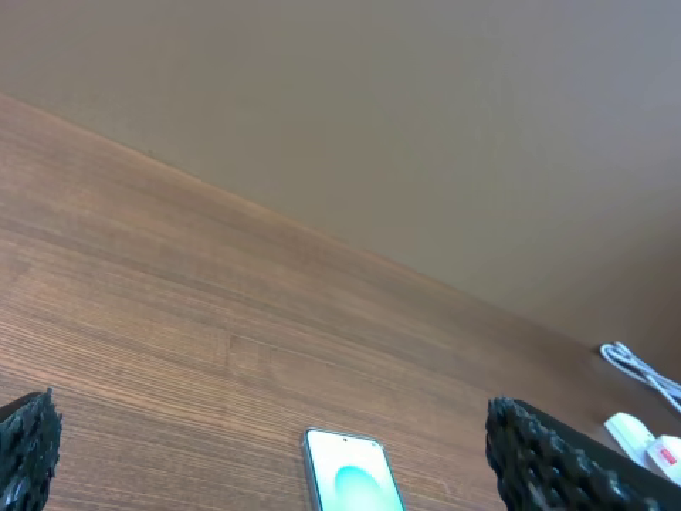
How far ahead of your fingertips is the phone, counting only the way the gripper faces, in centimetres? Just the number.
15.1
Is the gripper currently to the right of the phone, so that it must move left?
no
